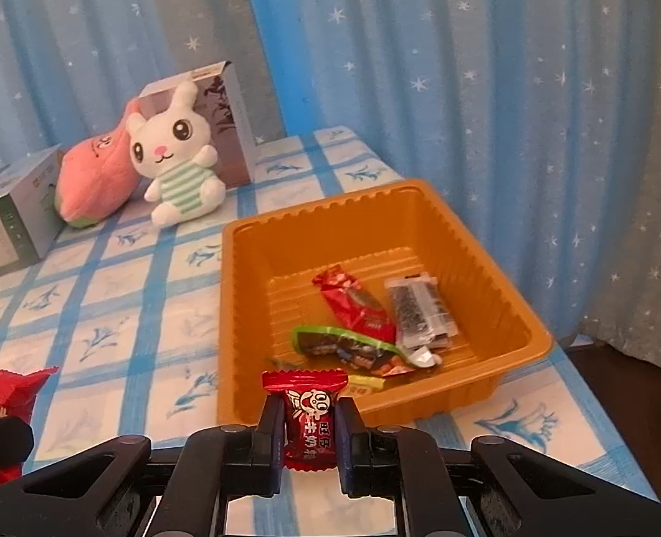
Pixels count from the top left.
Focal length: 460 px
Q1. Which is the more distant of the spot at pixel (x=451, y=294) and the spot at pixel (x=103, y=331)?
A1. The spot at pixel (x=103, y=331).

Q2. Which is the more distant of the spot at pixel (x=459, y=132) and the spot at pixel (x=362, y=0)?
A2. The spot at pixel (x=459, y=132).

Q3. Which is the more distant of the spot at pixel (x=369, y=138) and the spot at pixel (x=146, y=296)?
A3. The spot at pixel (x=369, y=138).

Q4. How far does the camera sit from the spot at pixel (x=490, y=91), in centimeters? Roughly is fine.
A4. 78cm.

Q5. How distant is the spot at pixel (x=362, y=0) from the spot at pixel (x=490, y=91), in centimeters? Roughly is fine.
A5. 28cm.

Q6. how far the spot at pixel (x=451, y=294) from the spot at pixel (x=103, y=331)
Give it in centimeters. Roughly is fine.
A6. 37cm.

Q7. How far is the spot at pixel (x=459, y=132) from the spot at pixel (x=369, y=138), in centimeters? Roughly is fine.
A7. 18cm.

